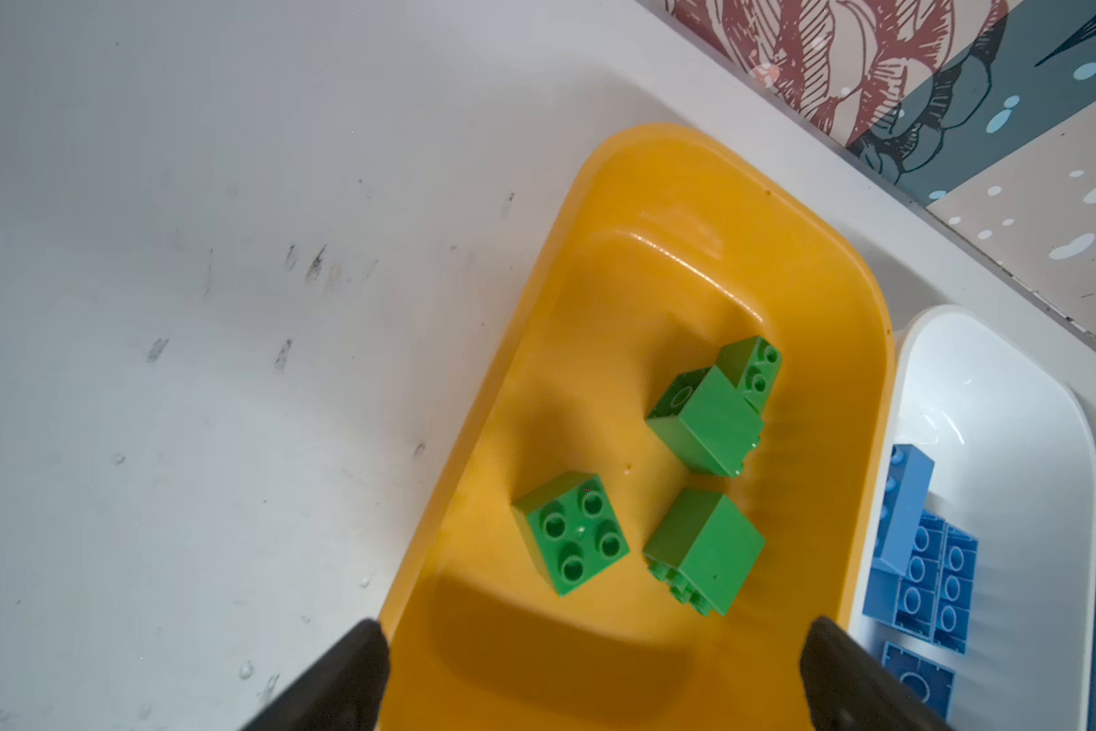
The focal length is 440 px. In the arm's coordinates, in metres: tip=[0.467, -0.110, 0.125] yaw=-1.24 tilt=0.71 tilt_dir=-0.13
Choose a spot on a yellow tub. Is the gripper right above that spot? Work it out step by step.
Yellow tub: pixel (645, 163)
Going straight down, the gripper lands at: (497, 550)
Offset right in the picture ~ 0.047 m
Offset up in the picture ~ 0.150 m
Picture right, in the arm's axes = (cos(yaw), sin(yaw)) = (cos(-1.24), sin(-1.24)) = (0.325, -0.946)
Picture up, in the arm's axes = (-sin(yaw), cos(yaw)) = (0.946, 0.325)
Move = offset right * picture right + offset up * picture up = 0.047 * (0.325, -0.946) + 0.150 * (0.946, 0.325) = (0.157, 0.004) m
Target = tip + move = (0.467, -0.110) + (0.157, 0.004) = (0.624, -0.106) m
Length of the move = sqrt(0.157**2 + 0.004**2) = 0.157 m
Lined up (within 0.02 m)? 0.157 >= 0.02, so no
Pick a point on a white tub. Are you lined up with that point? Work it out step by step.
White tub: pixel (987, 382)
Going straight down, the gripper lands at: (497, 550)
Offset right in the picture ~ 0.279 m
Offset up in the picture ~ 0.077 m
Picture right, in the arm's axes = (cos(yaw), sin(yaw)) = (cos(-1.24), sin(-1.24)) = (0.325, -0.946)
Picture up, in the arm's axes = (-sin(yaw), cos(yaw)) = (0.946, 0.325)
Move = offset right * picture right + offset up * picture up = 0.279 * (0.325, -0.946) + 0.077 * (0.946, 0.325) = (0.164, -0.239) m
Target = tip + move = (0.467, -0.110) + (0.164, -0.239) = (0.631, -0.349) m
Length of the move = sqrt(0.164**2 + (-0.239)**2) = 0.290 m
Lined up (within 0.02 m)? 0.290 >= 0.02, so no
